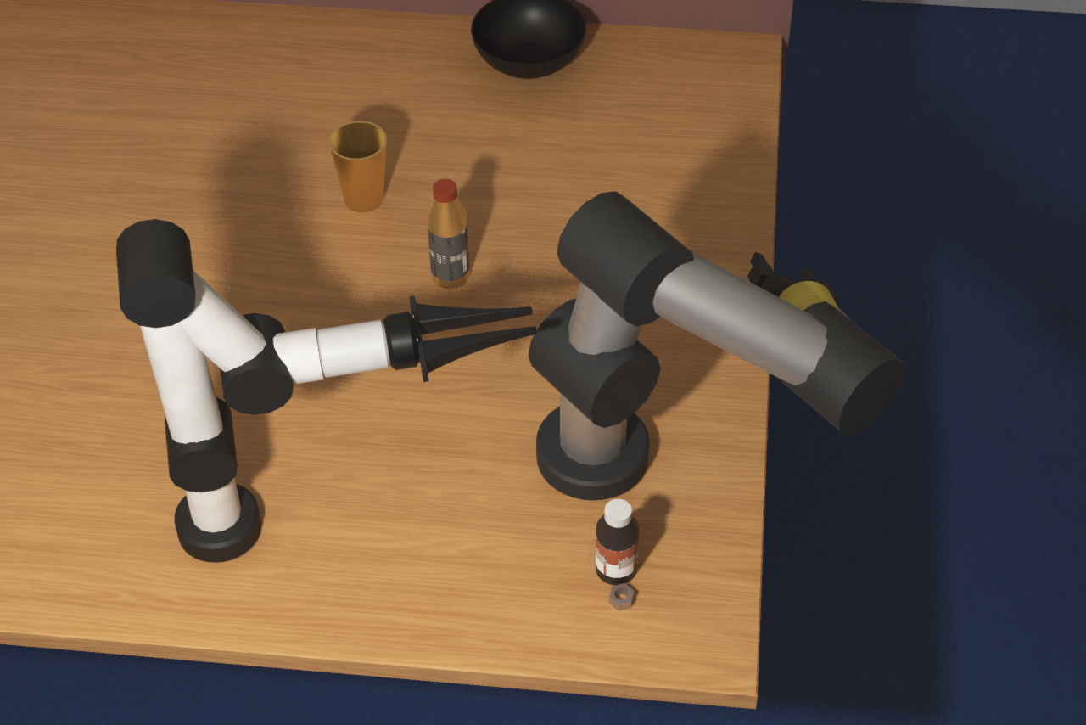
Give me the depth of the bottle located at [617, 543]. In m, please.
2.16
Would you mind estimating how wide the cup located at [360, 164] is, in m?
0.06
What width must the gripper clear to close on the bottle located at [617, 543], in m?
0.05
